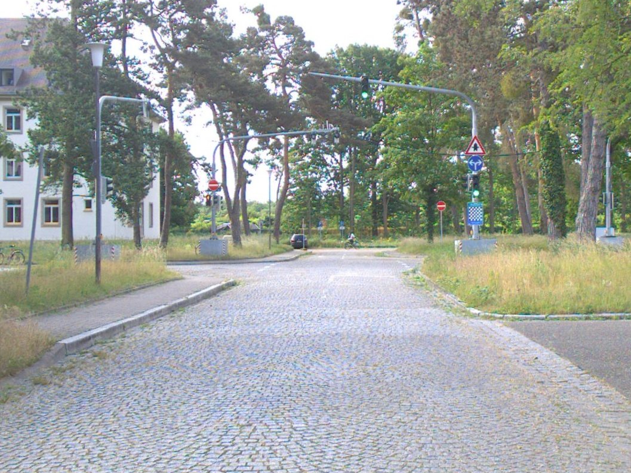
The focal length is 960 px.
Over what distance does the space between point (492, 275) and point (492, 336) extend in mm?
6024

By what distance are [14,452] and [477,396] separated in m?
4.11

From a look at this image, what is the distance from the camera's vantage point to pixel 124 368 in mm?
11222

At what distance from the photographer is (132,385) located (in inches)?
394

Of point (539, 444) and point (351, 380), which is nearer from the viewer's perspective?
point (539, 444)

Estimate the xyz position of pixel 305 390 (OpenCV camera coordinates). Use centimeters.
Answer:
(-9, 139, 912)

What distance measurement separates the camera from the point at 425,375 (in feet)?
33.6

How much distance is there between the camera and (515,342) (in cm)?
1380

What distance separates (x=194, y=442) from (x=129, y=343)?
714 cm

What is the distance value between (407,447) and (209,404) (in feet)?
7.73

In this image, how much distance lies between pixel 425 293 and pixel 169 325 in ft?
34.3

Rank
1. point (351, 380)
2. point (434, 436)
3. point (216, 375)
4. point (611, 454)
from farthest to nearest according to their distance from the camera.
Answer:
point (216, 375) > point (351, 380) > point (434, 436) > point (611, 454)

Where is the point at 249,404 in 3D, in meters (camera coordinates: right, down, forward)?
(-0.57, 1.40, 8.50)

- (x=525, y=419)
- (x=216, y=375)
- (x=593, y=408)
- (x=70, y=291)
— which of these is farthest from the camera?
(x=70, y=291)

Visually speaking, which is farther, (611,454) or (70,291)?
(70,291)

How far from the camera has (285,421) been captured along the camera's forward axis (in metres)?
7.72

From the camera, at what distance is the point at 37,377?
10.8 metres

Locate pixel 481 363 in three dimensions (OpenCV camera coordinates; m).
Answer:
(1.95, 1.42, 11.24)

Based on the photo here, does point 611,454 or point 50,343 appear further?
point 50,343

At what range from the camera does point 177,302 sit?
20626 mm

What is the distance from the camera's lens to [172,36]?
177 feet

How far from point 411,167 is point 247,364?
53961mm

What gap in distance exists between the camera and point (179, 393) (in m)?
9.27
